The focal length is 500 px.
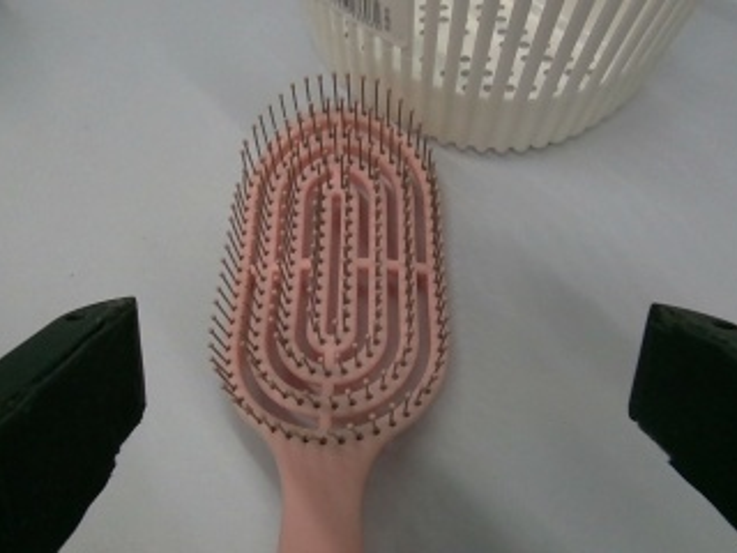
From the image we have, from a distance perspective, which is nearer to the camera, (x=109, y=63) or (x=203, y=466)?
(x=203, y=466)

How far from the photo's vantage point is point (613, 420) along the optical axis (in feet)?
0.502

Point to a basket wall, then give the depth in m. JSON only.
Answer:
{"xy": [505, 70], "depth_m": 0.154}

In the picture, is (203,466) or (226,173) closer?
(203,466)

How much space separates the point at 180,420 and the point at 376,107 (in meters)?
0.134

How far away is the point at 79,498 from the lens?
67 millimetres

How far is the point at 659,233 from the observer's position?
180 millimetres

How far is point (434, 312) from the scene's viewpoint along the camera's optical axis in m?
0.161

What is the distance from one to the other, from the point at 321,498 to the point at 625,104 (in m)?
0.187

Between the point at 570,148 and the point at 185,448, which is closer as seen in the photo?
the point at 185,448

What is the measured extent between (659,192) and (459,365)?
0.100 m

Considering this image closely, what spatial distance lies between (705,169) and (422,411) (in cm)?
14.2

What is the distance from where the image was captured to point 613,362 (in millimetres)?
160

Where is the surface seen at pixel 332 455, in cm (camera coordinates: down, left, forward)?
(4.7, 1.0, 13.1)

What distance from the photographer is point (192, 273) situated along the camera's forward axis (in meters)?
0.177

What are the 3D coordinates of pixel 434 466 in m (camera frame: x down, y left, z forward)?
(0.056, -0.019, 0.148)

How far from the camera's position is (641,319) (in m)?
0.166

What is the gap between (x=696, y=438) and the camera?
3.21 inches
